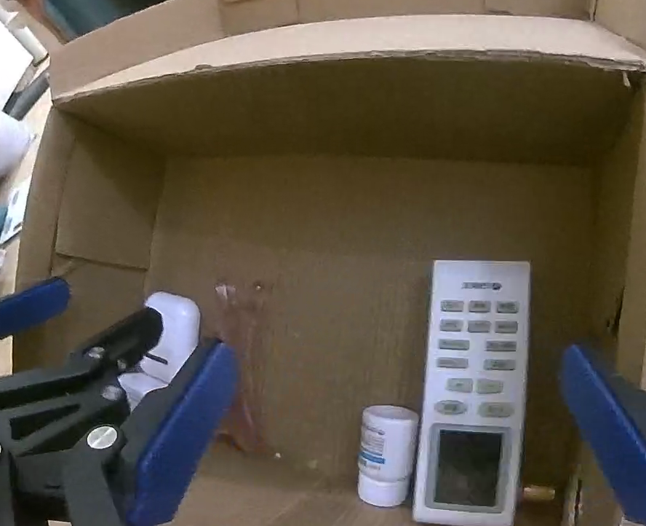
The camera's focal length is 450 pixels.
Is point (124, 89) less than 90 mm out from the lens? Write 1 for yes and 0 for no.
0
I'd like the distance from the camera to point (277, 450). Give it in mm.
235 mm.
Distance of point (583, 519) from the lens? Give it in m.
0.122 m.
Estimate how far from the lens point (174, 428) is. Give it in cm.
8.5 cm.
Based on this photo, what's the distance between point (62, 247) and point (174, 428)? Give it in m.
0.194 m.
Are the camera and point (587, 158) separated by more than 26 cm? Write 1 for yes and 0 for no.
0
